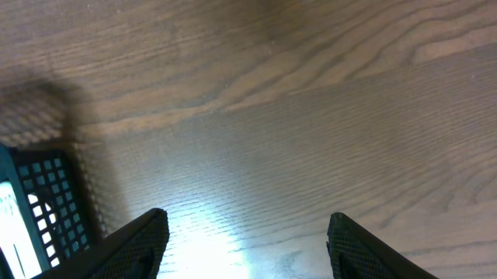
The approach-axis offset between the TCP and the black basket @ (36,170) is 12.0 cm.
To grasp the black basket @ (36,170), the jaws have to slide left.
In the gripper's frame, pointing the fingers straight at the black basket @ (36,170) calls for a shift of 19.0 cm left and 4.9 cm down.
